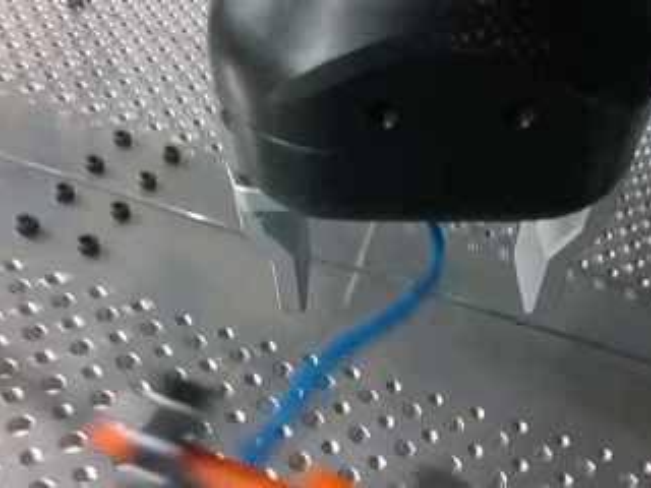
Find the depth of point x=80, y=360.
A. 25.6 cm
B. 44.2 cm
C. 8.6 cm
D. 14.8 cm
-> A
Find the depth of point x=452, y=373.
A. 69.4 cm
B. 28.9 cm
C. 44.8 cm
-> B
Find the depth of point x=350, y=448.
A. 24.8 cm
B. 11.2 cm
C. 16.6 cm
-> A
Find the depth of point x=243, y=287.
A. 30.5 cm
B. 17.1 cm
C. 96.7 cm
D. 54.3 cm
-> A
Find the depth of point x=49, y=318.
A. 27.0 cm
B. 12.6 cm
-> A
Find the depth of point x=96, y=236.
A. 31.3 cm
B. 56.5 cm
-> A
